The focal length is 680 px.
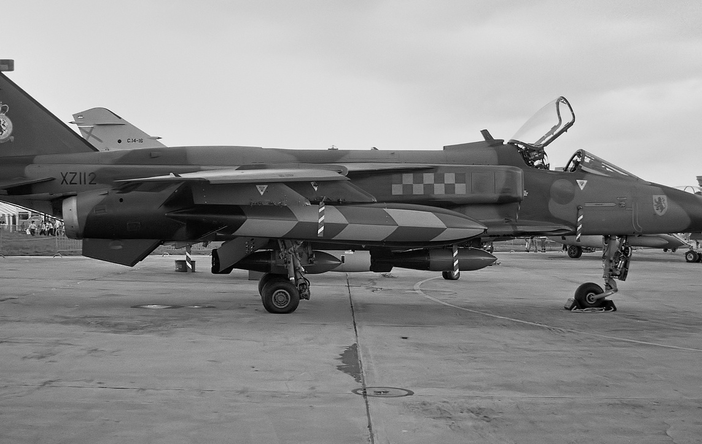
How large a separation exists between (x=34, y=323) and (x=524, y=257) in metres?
27.7

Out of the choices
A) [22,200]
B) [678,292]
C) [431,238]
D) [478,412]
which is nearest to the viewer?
[478,412]

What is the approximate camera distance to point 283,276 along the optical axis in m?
11.5

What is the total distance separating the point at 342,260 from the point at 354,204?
147 cm

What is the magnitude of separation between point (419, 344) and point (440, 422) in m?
3.38

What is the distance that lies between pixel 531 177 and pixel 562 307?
257cm

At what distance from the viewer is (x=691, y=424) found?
5.03 meters

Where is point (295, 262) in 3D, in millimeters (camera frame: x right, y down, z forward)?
(-896, 654, 11152)

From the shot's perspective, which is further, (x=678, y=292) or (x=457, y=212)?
(x=678, y=292)

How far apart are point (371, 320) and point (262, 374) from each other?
414 cm

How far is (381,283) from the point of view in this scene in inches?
697

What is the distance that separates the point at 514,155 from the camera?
40.1ft

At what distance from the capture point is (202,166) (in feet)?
40.1

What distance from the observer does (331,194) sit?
1102cm

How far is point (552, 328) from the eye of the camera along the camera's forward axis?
391 inches

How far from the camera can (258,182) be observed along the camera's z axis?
33.8 feet

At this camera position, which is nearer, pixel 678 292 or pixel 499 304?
pixel 499 304

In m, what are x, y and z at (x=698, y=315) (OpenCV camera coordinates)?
(5.96, 1.59, 11.87)

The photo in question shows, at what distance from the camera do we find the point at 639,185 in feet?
38.8

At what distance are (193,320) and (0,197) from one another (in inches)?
198

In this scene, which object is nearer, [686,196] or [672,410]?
[672,410]

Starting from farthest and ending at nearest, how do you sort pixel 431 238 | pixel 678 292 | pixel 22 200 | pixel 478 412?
pixel 678 292 → pixel 22 200 → pixel 431 238 → pixel 478 412

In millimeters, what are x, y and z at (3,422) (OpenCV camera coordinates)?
(-2396, 1384, 4794)
